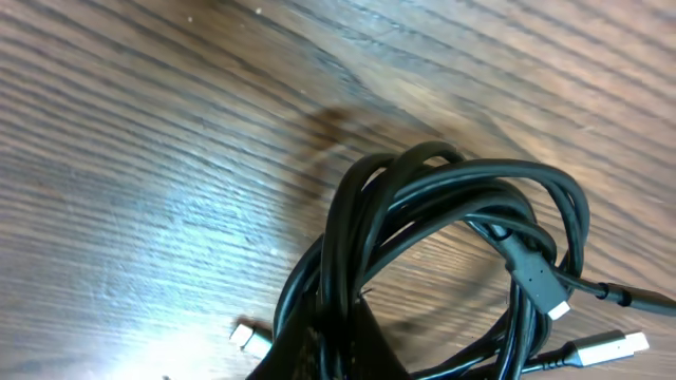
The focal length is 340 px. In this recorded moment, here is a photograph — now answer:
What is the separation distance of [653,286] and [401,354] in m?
0.160

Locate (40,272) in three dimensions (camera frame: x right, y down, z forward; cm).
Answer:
(-11.1, 3.1, 12.6)

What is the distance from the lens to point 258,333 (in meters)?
0.161

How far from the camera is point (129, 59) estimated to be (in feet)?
0.325

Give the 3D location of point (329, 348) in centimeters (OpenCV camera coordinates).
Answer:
(-0.3, 3.9, 8.5)

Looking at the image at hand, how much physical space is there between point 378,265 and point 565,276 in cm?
7.6

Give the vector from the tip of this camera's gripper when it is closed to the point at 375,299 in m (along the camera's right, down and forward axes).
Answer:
(0.018, 0.019, 0.070)

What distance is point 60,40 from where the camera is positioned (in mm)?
94

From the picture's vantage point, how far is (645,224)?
177 mm

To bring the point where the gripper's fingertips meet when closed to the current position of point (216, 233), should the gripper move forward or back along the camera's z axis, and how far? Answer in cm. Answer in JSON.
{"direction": "forward", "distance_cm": 3.7}

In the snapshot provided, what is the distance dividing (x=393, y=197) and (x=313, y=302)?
1.39 inches

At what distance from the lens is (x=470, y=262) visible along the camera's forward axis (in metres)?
0.166

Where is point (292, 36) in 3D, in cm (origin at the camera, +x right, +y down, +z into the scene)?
(-1.4, -4.7, 10.4)

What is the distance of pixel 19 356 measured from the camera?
142mm

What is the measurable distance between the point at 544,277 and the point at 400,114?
0.244 ft

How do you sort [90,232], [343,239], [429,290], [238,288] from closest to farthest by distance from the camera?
[343,239] → [90,232] → [238,288] → [429,290]

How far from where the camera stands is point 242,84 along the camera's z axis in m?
0.108

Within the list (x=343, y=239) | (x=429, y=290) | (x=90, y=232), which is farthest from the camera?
(x=429, y=290)

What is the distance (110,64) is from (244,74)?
0.038m

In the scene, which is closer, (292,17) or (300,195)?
(292,17)

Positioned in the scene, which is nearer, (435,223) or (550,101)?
(435,223)

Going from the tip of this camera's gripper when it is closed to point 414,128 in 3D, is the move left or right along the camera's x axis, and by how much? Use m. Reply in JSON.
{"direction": "right", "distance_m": 0.029}

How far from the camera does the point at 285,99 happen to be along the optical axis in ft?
0.370

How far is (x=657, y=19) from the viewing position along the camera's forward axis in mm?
124

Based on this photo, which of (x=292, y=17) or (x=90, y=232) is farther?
(x=90, y=232)

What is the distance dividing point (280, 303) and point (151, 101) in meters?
0.075

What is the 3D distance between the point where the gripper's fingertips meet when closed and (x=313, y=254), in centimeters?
1.7
